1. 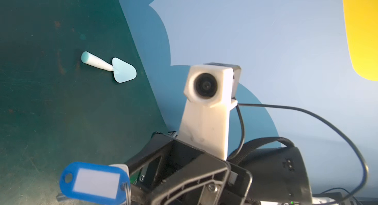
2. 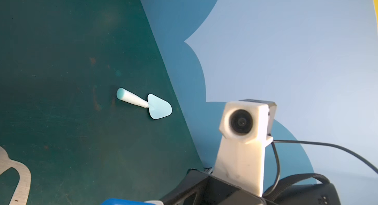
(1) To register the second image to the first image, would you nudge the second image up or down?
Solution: up
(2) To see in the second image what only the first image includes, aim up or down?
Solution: down
